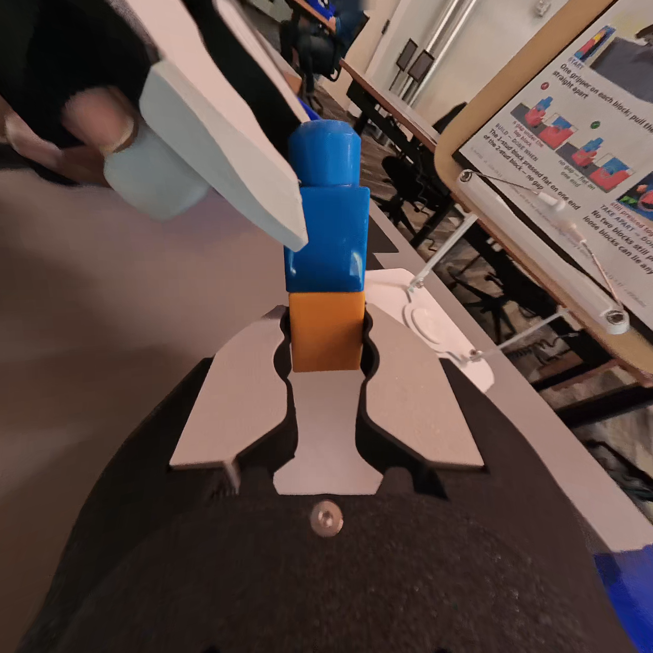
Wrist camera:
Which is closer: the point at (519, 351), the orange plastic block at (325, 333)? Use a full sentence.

Between the orange plastic block at (325, 333) and the point at (519, 351), the nearer to the camera turns out to be the orange plastic block at (325, 333).

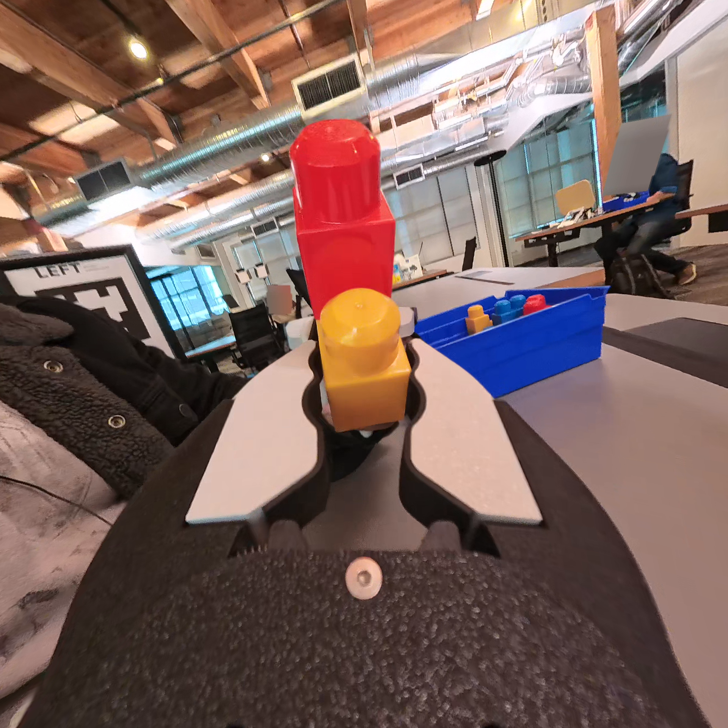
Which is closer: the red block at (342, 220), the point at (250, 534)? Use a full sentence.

Between the point at (250, 534) and the red block at (342, 220), the nearer to the camera turns out to be the point at (250, 534).

